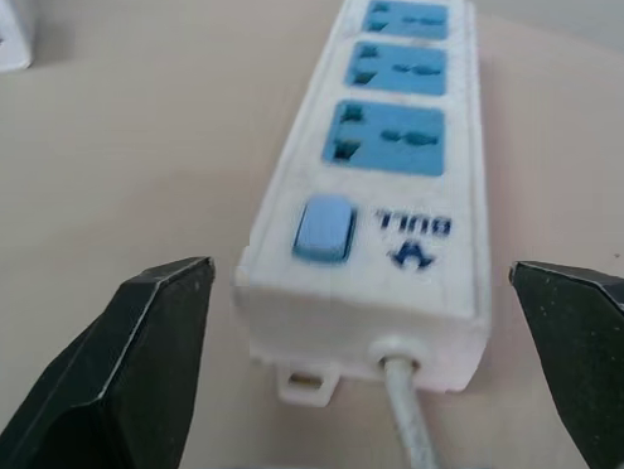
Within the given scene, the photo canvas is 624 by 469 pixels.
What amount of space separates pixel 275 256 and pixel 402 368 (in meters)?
0.04

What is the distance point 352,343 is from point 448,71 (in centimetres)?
11.4

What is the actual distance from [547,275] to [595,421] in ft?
0.09

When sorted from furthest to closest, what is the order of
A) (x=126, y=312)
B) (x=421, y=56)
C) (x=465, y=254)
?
(x=421, y=56)
(x=465, y=254)
(x=126, y=312)

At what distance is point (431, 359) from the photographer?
12.2cm

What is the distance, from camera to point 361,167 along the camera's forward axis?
0.15m

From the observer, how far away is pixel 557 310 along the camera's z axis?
0.09m

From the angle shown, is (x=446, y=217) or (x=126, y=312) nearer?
(x=126, y=312)

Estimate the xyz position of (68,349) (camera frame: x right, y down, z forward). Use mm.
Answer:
(-32, 15, 65)

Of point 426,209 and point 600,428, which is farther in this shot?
point 426,209

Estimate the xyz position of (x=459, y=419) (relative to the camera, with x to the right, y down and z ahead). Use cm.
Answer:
(4.1, 5.1, 13.6)

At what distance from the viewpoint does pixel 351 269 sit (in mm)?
120

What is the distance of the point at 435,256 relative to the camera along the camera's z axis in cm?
12.3

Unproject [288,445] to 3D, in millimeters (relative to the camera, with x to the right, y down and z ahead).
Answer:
(-6, 54, 128)

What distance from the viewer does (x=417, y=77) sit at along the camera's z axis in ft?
0.59

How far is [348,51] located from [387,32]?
0.02 metres

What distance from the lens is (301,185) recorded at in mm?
139

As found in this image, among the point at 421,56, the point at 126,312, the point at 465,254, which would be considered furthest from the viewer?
the point at 421,56

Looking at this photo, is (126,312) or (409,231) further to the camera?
(409,231)

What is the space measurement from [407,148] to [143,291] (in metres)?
0.10

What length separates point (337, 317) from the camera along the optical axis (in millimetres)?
118

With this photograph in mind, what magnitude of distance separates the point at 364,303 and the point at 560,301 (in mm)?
43

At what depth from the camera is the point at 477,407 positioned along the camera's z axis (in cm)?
13.8
